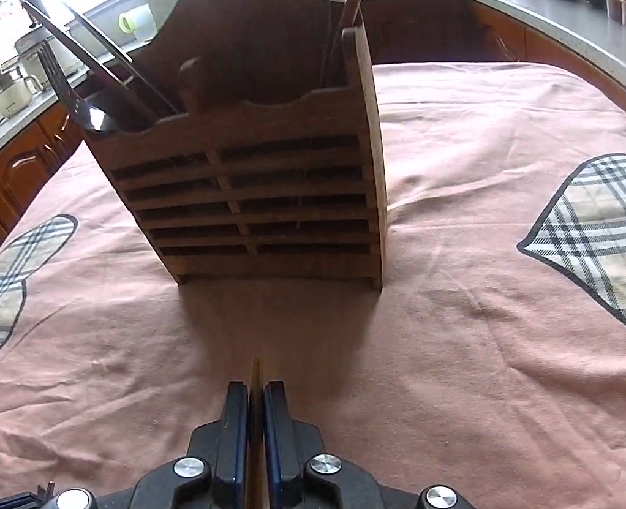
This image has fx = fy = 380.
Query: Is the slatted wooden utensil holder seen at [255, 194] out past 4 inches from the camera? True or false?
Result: true
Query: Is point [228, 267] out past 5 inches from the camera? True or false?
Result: true
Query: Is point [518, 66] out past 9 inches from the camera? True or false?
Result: true
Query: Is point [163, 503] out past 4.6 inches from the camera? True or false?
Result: false
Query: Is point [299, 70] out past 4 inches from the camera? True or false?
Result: true
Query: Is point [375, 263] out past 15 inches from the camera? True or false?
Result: false
